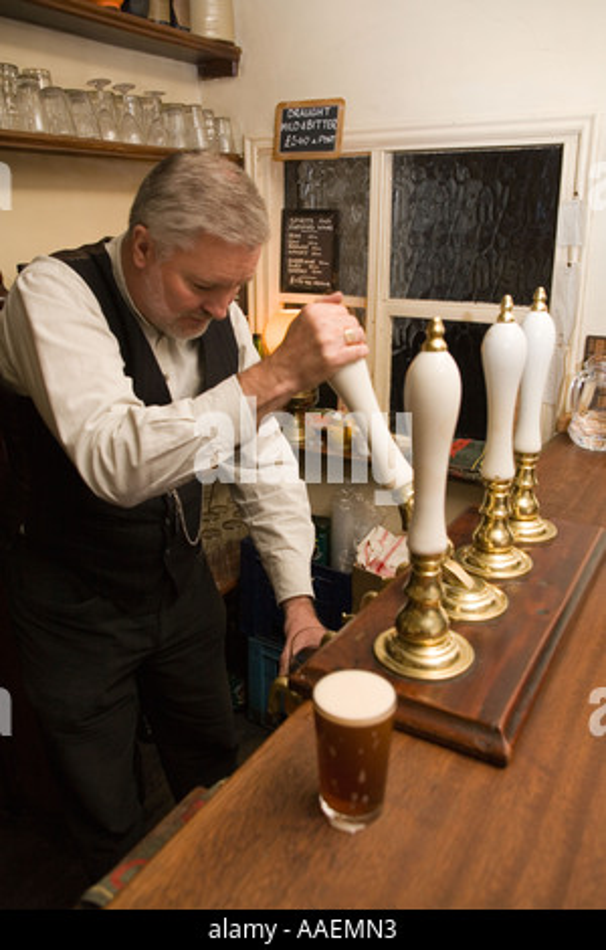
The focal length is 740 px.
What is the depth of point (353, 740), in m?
0.72
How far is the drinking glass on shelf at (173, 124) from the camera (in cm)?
277.7
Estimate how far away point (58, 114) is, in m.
2.38
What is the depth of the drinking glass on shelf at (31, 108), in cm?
228.5
